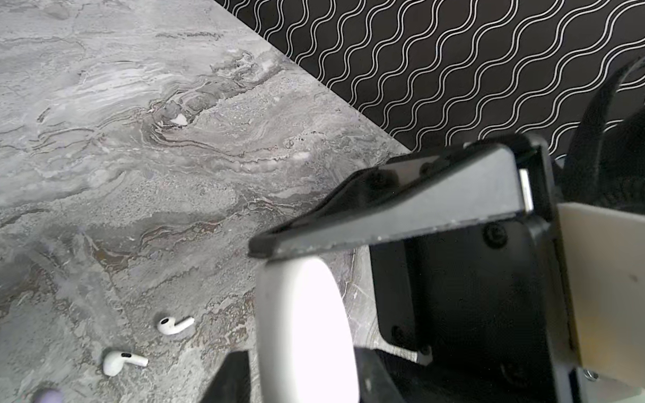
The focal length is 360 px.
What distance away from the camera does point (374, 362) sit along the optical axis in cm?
9.2

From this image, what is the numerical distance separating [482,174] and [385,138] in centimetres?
57.9

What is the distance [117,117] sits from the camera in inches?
16.02

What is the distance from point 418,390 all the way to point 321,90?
586mm

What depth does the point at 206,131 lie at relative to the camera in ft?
1.521

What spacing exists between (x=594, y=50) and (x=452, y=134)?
0.240 meters

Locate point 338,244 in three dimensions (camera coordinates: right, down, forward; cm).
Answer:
(0.4, 1.0, 9.2)

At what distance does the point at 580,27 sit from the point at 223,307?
609 millimetres

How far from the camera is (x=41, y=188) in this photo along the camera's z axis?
32.5 cm

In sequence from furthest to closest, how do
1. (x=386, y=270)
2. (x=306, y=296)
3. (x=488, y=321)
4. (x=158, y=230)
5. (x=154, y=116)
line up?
(x=154, y=116), (x=158, y=230), (x=386, y=270), (x=488, y=321), (x=306, y=296)

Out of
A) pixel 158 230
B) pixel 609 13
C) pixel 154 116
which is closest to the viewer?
pixel 158 230

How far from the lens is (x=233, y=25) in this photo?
632mm

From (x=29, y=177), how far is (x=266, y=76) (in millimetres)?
374

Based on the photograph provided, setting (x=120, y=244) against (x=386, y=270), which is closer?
(x=386, y=270)

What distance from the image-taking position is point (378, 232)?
0.096 meters

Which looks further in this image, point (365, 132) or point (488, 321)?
point (365, 132)

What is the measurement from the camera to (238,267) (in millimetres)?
388

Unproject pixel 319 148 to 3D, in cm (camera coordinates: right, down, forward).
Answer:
(-0.7, -8.1, 56.1)

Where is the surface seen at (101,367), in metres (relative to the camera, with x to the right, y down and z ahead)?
(-0.176, 0.121, 0.284)

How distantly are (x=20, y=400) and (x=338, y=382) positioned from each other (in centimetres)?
29.1

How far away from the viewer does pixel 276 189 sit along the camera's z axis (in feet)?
1.550

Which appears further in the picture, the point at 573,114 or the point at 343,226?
the point at 573,114

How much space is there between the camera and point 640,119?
15.8 centimetres
